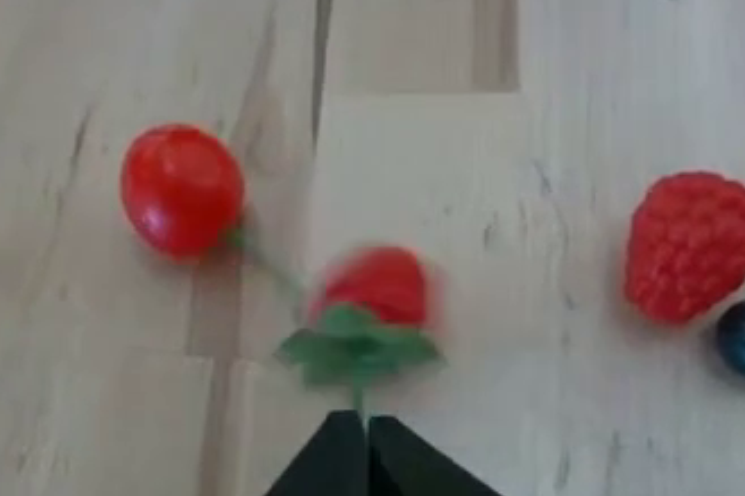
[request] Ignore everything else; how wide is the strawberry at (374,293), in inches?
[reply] 1.2 in wide.
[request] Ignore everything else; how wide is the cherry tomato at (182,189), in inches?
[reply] 1.0 in wide.
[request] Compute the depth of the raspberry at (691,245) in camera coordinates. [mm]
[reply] Somewhere near 127 mm.
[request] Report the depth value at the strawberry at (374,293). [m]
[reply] The camera is 0.140 m from the strawberry at (374,293).
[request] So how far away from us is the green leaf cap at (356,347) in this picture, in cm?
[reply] That's 13.7 cm.
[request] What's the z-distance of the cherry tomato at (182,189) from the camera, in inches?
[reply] Approximately 5.5 in.
